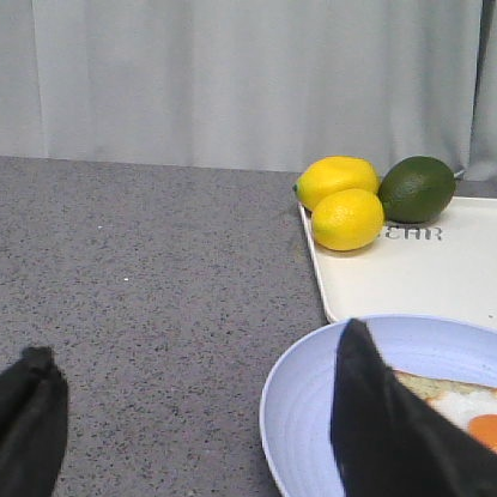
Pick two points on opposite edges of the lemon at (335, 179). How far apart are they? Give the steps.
Actual span ≈ 7.9 cm
Edges: (295, 190), (373, 169)
Span in the image = √((373 - 295)² + (190 - 169)²) = 81 px
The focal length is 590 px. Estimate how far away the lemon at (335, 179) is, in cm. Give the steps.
Depth = focal length · actual span / span in the image = 590 · 7.9 / 81 = 57.5 cm
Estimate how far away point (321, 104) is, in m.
0.69
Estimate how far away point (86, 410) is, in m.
0.37
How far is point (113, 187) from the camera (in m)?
0.67
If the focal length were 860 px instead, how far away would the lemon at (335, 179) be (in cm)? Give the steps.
Depth = focal length · actual span / span in the image = 860 · 7.9 / 81 = 83.9 cm
